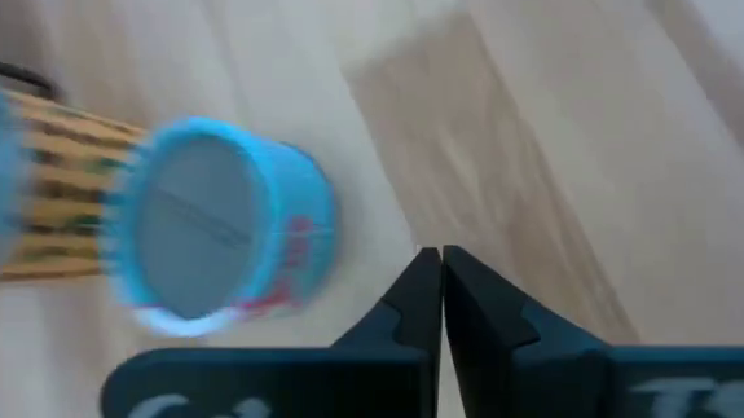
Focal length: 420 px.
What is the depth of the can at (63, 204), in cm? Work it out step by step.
Real span ≈ 5.4 cm
Edges: (63, 106), (63, 276)
Apparent span = 276 − 106 = 170 px
Distance = focal length × real span ÷ apparent span = 420 × 5.4 ÷ 170 = 13.3 cm
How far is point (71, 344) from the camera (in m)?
0.180
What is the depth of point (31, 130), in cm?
11.7
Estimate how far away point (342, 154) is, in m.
0.147
